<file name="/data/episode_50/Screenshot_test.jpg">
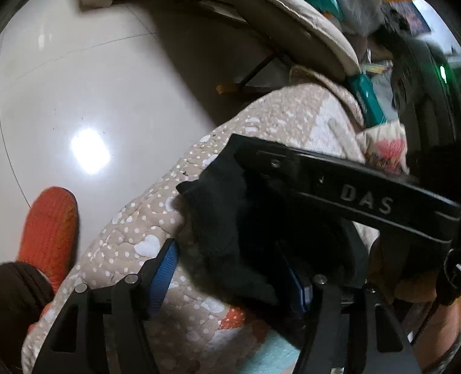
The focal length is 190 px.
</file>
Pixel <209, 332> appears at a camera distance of 9.1 centimetres.
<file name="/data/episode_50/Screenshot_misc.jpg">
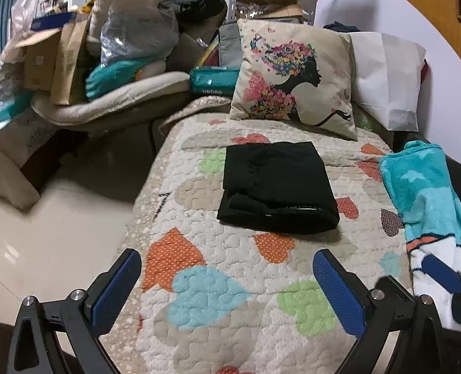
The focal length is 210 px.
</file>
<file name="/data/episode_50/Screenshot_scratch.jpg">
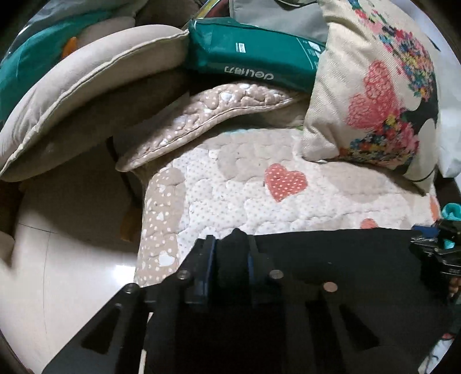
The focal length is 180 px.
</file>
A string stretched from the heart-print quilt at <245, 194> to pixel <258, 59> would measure 15.8 centimetres.
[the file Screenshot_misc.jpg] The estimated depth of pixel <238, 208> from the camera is 29.0 centimetres.
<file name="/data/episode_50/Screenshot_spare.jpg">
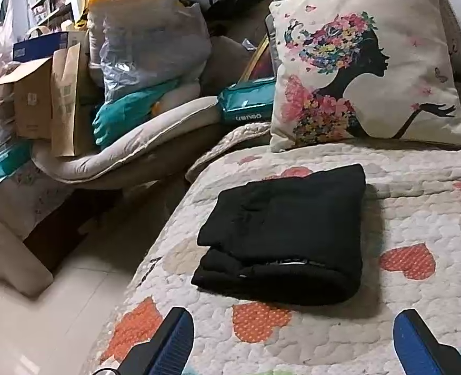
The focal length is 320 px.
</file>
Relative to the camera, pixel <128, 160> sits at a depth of 75.7 centimetres.
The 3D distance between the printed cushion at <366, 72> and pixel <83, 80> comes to 81.8 centimetres.
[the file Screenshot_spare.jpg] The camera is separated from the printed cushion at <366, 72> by 50.0 centimetres.
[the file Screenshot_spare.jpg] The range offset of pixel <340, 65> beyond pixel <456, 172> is 14.8 centimetres.
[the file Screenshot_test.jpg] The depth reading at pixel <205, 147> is 18.0 centimetres.
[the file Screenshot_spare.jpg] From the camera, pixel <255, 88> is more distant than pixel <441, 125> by 30.5 centimetres.
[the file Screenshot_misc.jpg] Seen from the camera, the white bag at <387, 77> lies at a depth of 43.1 centimetres.
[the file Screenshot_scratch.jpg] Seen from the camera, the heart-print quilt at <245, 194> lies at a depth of 15.0 centimetres.
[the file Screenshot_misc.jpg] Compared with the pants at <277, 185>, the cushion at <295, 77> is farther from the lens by 17.8 centimetres.
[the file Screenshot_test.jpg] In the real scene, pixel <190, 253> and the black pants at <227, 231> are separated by 3.1 centimetres, point to point.
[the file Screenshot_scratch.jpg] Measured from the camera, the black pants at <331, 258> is 11.9 centimetres away.
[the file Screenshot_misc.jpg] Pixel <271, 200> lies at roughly 27.9 centimetres from the camera.
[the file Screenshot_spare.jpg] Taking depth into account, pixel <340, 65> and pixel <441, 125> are 20.5 centimetres apart.
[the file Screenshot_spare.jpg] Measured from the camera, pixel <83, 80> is 90.9 centimetres away.
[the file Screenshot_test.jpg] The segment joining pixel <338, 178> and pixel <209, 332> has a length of 11.4 centimetres.
